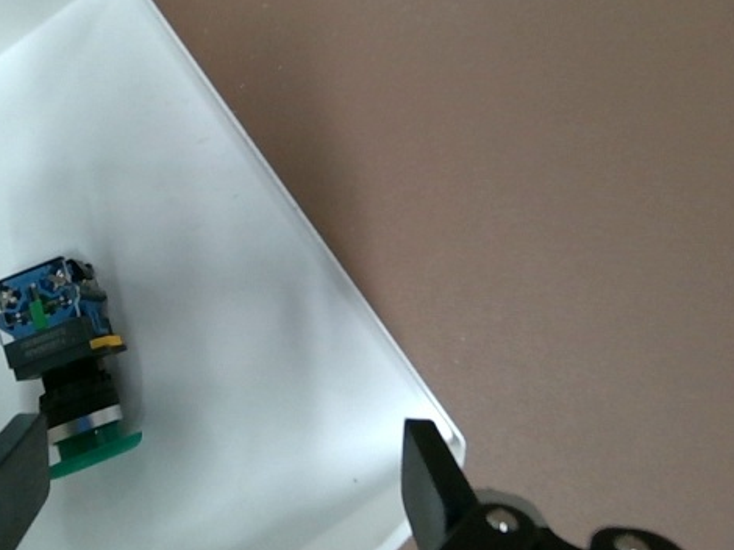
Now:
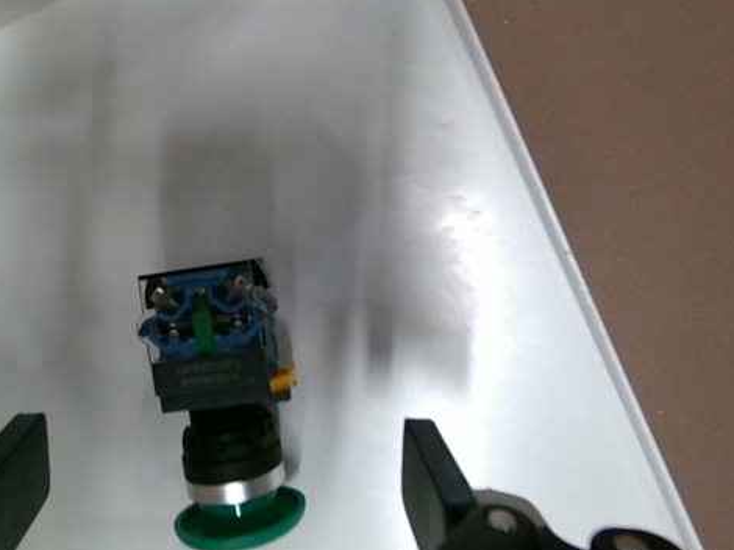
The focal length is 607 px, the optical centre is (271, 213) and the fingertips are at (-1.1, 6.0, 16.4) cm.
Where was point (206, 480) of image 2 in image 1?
[56, 421]
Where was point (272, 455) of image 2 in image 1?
[108, 396]
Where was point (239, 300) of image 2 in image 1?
[60, 287]
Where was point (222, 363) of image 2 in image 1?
[52, 333]
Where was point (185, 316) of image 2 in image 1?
[24, 307]
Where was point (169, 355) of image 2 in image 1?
[16, 336]
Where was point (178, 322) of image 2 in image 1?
[21, 312]
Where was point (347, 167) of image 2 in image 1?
[139, 188]
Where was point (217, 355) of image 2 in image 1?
[48, 328]
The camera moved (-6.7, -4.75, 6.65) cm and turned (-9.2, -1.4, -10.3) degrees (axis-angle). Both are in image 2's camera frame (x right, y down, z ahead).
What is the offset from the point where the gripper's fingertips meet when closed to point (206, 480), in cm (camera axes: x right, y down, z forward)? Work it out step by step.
Match in image 1: (56, 421)
Lens distortion: small
Without the rotation = (56, 421) rotated by (9.2, 1.4, 10.3) degrees = (56, 278)
Disparity in y = 278 - 480 = -202 px
Pixels from centre = 278 - 213 = 65 px
Depth = (focal length * move down - pixels from centre * move ahead) / disparity = (607 * (-4.75) - 65 * 6.65) / (-202) = (-2883.25 - 432.25) / (-202) = -3315.5 / (-202) = 16.4 cm
Right of the camera = (x - centre x) * depth / focal length = (206 - 271) * 16.4 / 607 = -1.8 cm
Down from the camera = (y - centre y) * depth / focal length = (480 - 213) * 16.4 / 607 = 7.2 cm
From the fingertips = (right, down, depth) - fingertips = (-1.8, 7.2, 16.4) - (-1.1, 6.0, 16.4) = (-0.7, 1.2, 0.0) cm
Between the fingers? maybe
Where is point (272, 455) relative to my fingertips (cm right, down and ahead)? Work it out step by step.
Match in image 1: (108, 396)
Lens distortion: small
Without the rotation = (108, 396) rotated by (9.2, 1.4, 10.3) degrees = (108, 264)
Disparity in y = 264 - 455 = -191 px
Pixels from centre = 264 - 213 = 51 px
Depth = (focal length * move down - pixels from centre * move ahead) / disparity = (607 * (-4.75) - 51 * 6.65) / (-191) = (-2883.25 - 339.15) / (-191) = -3222.4 / (-191) = 16.9 cm
Right of the camera = (x - centre x) * depth / focal length = (272 - 271) * 16.9 / 607 = 0.0 cm
Down from the camera = (y - centre y) * depth / focal length = (455 - 213) * 16.9 / 607 = 6.7 cm
From the fingertips = (right, down, depth) - fingertips = (0.0, 6.7, 16.9) - (-1.1, 6.0, 16.4) = (1.1, 0.7, 0.5) cm
Between the fingers? yes
